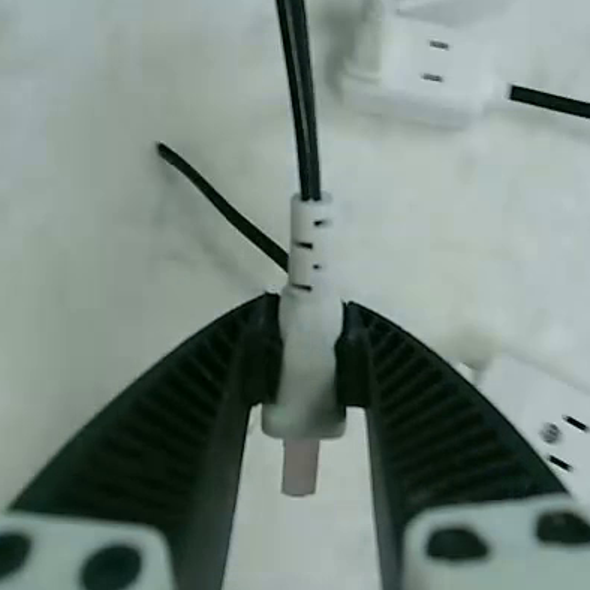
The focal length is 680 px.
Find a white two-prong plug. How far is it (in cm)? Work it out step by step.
Position in the image: (415, 71)
Endpoints: (355, 43), (498, 95)
Size in the image = √((498 - 355)² + (95 - 43)²) = 152 px
True size ≈ 5.4 cm
Depth = focal length × true size / size in the image = 680 × 5.4 / 152 = 24.2 cm
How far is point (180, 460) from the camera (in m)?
0.09
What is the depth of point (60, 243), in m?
0.25
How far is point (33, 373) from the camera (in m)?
0.24
